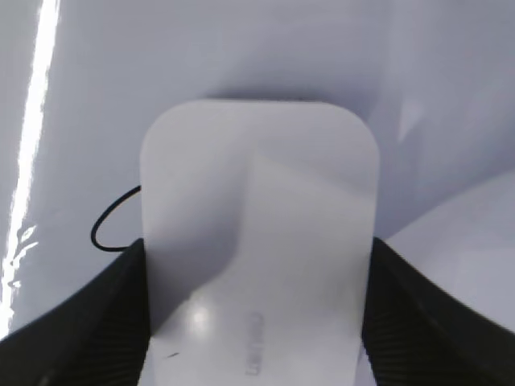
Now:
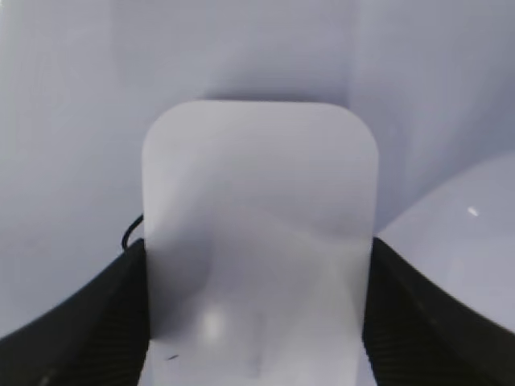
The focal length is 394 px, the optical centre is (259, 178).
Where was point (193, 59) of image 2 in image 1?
[142, 70]
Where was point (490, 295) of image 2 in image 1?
[465, 296]
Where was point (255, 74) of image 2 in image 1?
[200, 81]
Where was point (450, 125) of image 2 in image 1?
[399, 122]
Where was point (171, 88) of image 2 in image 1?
[126, 98]
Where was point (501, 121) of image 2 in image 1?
[455, 115]
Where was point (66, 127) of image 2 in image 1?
[40, 137]
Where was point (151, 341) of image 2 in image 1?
moved
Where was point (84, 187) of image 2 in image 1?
[62, 191]
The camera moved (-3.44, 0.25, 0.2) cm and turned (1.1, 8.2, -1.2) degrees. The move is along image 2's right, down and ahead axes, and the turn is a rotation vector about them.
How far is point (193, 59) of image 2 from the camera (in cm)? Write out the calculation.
Same point in image 1: (142, 70)
Lens distortion: small
Corrected for the turn = (142, 70) rotated by (-1.1, -8.2, 1.2) degrees = (81, 69)
Shift in x = 81 - 193 = -112 px
Pixels from centre = 81 - 259 = -178 px
Depth = (focal length · move right - pixels from centre · move ahead) / shift = (394 · (-3.44) - (-178) · 0.2) / (-112) = (-1355.36 - (-35.6)) / (-112) = -1319.76 / (-112) = 11.8 cm
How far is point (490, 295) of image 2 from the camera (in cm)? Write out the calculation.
Same point in image 1: (465, 296)
Lens distortion: small
Corrected for the turn = (465, 296) rotated by (-1.1, -8.2, 1.2) degrees = (396, 300)
Shift in x = 396 - 490 = -94 px
Pixels from centre = 396 - 259 = 137 px
Depth = (focal length · move right - pixels from centre · move ahead) / shift = (394 · (-3.44) - 137 · 0.2) / (-94) = (-1355.36 - 27.4) / (-94) = -1382.76 / (-94) = 14.7 cm
